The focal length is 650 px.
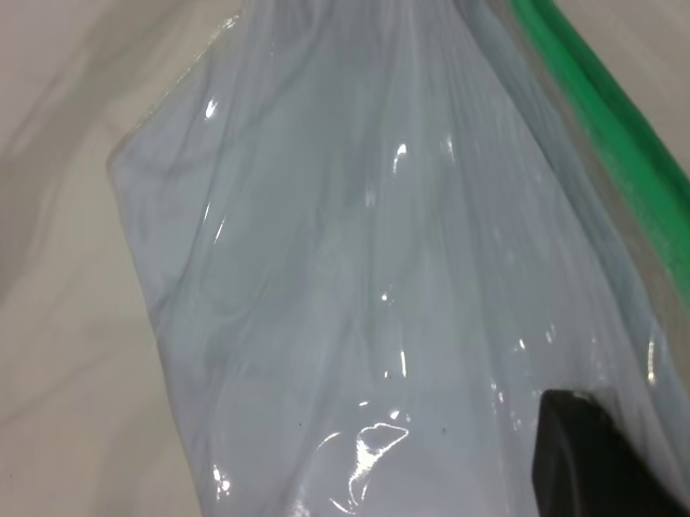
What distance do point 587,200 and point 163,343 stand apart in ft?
0.63

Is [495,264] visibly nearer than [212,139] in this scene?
Yes

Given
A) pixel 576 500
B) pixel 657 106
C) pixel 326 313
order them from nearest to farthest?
pixel 576 500 → pixel 657 106 → pixel 326 313

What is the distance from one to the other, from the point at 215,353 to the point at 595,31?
189 millimetres

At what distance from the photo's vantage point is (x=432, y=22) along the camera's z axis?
0.831 ft

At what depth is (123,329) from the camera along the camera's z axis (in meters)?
0.32

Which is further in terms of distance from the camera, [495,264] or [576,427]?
[495,264]

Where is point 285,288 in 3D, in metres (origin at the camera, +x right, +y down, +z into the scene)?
(-0.022, 0.010, 0.269)

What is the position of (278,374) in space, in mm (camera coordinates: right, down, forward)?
(-24, 44, 260)

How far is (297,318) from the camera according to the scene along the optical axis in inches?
10.32

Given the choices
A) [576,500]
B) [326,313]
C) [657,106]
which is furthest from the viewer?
[326,313]

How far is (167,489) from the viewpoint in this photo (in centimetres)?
28.1

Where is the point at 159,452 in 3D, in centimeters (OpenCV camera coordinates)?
(-7.9, 8.3, 28.9)

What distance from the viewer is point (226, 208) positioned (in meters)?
0.30

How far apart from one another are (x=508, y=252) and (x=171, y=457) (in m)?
0.17

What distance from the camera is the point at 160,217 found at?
322 millimetres

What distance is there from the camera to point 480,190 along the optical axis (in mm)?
228

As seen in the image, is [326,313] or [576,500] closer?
[576,500]

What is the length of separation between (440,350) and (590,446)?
0.396 feet

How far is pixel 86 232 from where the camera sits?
35.5 centimetres

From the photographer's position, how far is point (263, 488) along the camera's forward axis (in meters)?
0.25

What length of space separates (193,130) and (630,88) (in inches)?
7.89
